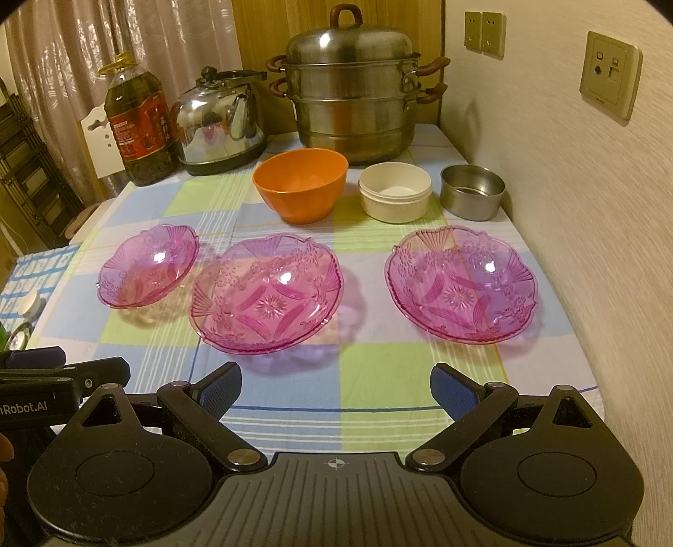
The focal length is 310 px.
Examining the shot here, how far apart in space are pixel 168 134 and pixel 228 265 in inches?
20.01

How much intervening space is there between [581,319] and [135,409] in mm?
441

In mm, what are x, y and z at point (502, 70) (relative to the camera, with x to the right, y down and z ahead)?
(301, -379, 385)

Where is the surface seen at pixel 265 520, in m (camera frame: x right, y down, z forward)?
(-0.010, 0.037, 0.040)

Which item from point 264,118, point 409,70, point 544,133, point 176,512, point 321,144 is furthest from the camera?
point 264,118

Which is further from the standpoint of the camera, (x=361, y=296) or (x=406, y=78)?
(x=406, y=78)

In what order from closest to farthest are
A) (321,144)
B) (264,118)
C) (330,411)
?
1. (330,411)
2. (321,144)
3. (264,118)

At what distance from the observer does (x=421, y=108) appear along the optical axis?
733mm

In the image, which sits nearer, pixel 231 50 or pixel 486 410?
pixel 486 410

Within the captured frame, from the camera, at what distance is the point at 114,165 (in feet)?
4.399

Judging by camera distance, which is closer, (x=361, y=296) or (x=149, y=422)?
(x=149, y=422)

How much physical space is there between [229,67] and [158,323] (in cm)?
158.5

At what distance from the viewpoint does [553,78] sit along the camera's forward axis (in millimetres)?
268

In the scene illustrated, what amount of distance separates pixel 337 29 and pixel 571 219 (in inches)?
19.82

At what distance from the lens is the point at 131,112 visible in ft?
1.763

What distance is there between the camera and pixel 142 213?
596mm

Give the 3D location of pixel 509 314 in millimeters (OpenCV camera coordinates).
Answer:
(206, 30, 319)

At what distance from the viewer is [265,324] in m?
0.365

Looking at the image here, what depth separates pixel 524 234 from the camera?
0.437 metres

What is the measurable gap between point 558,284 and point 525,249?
8.0cm

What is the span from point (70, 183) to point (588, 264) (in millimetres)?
2841

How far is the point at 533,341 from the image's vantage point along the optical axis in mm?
309

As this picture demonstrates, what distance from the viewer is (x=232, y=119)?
565 mm
